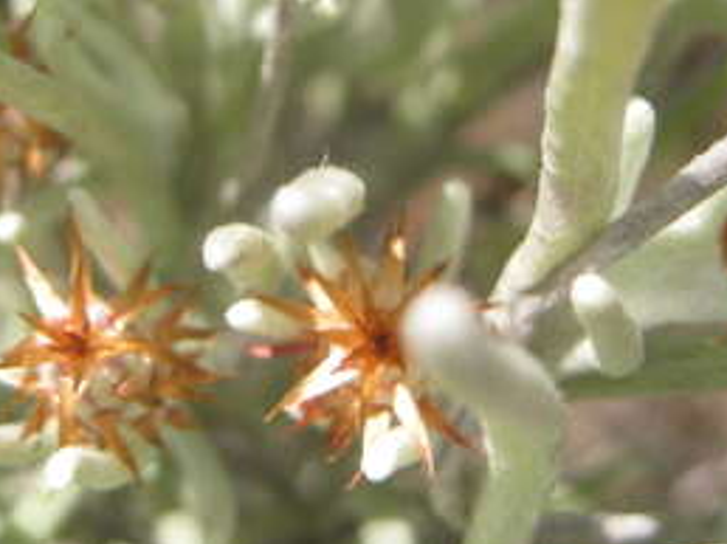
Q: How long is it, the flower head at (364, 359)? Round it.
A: 1 cm
